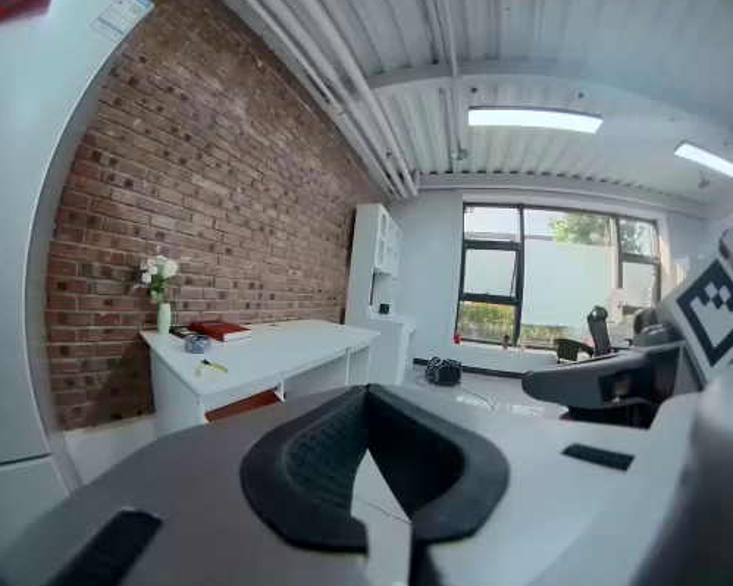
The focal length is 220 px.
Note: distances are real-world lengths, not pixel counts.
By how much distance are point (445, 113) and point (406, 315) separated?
257.2 centimetres

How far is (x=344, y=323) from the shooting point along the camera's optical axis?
234.8 cm

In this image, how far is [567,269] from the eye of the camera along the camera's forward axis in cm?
274.6

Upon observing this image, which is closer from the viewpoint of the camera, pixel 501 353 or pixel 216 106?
pixel 216 106

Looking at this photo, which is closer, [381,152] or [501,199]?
[381,152]

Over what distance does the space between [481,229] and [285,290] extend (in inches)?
120.39

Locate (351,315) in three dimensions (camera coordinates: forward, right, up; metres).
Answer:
(2.211, -0.148, -0.222)

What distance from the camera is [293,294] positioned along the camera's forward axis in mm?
1559

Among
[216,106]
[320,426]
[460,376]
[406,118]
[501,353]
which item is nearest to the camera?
[320,426]

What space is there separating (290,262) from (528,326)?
11.143 ft

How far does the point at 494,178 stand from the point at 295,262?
10.036 feet

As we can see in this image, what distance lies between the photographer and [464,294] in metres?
3.223

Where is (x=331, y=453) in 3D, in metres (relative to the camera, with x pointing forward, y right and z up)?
(0.080, -0.014, -0.066)

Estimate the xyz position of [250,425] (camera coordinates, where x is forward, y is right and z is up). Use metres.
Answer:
(0.072, -0.044, -0.051)

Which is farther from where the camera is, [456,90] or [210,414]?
[456,90]

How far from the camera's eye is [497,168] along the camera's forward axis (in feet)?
8.729

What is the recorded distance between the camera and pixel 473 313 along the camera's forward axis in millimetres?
3176

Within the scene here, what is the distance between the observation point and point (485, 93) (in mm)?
1435

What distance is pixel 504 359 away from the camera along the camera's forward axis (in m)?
2.767

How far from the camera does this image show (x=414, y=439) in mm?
78

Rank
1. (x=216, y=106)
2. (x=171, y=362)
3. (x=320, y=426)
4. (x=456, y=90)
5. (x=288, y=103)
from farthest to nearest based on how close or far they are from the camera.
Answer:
(x=456, y=90), (x=288, y=103), (x=216, y=106), (x=171, y=362), (x=320, y=426)

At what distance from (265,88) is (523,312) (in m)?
3.921

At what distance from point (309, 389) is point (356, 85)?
84.70 inches
